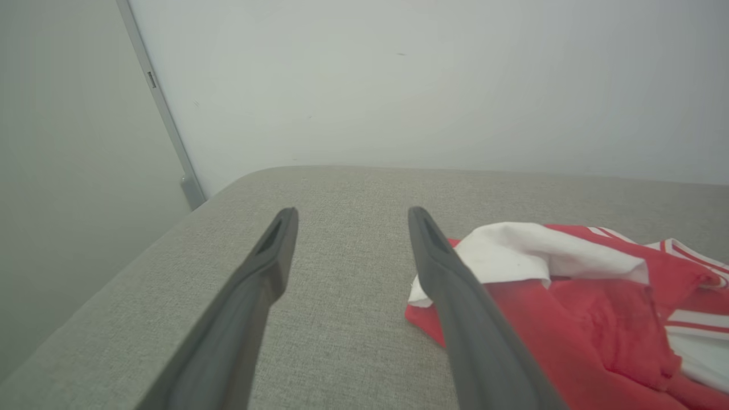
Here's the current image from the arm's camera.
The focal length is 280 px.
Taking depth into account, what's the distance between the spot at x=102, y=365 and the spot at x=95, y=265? 55.0 centimeters
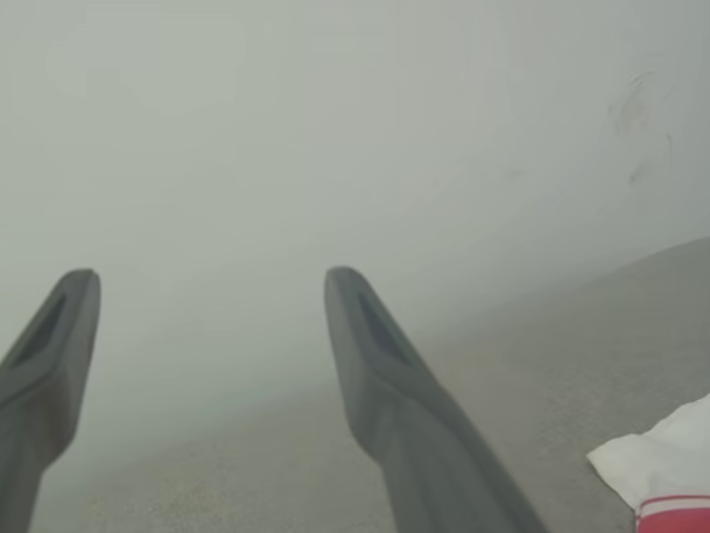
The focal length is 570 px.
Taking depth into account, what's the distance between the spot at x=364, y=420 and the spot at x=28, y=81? 46.0 centimeters
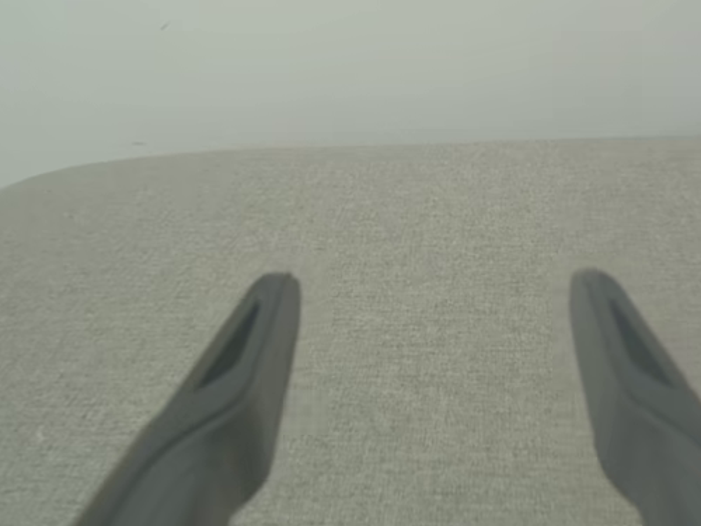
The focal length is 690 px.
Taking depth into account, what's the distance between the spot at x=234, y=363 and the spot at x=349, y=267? 23.3 centimeters
